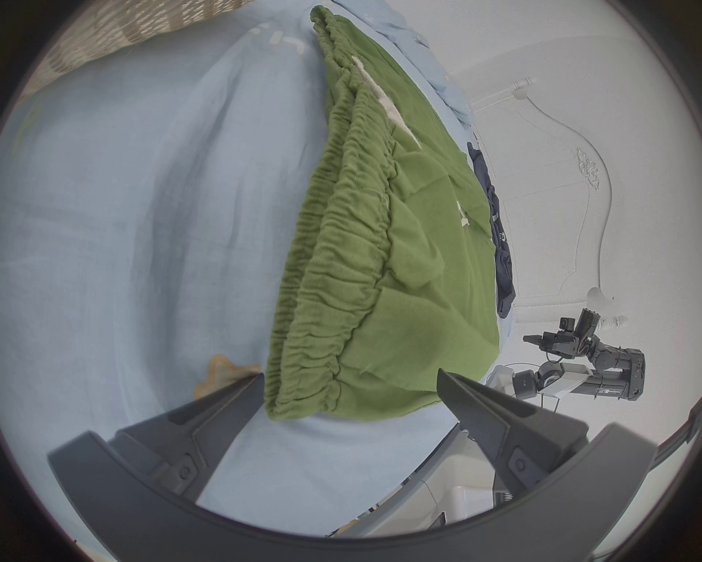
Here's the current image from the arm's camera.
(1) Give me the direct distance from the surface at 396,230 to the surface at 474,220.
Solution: About 273 mm apart.
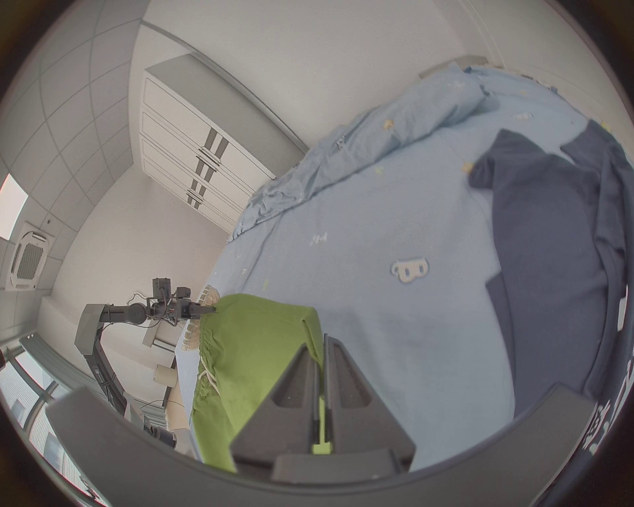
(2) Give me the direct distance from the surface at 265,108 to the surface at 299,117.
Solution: About 324 mm apart.
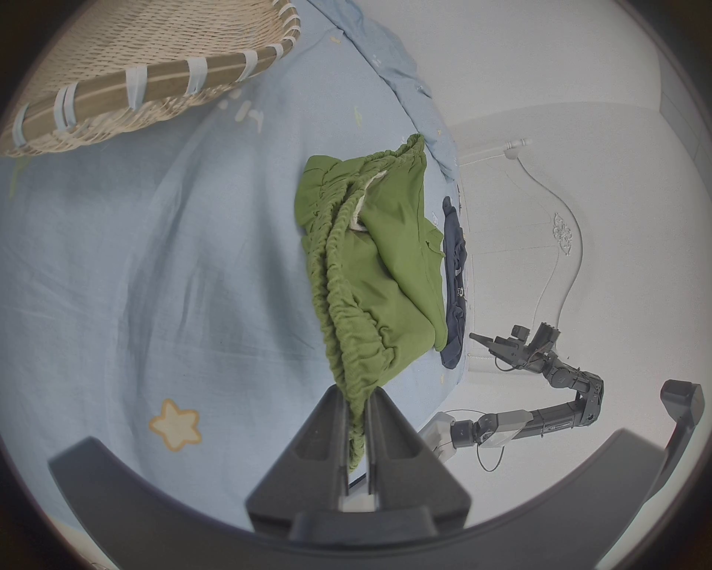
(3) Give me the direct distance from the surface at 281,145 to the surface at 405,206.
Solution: About 195 mm apart.
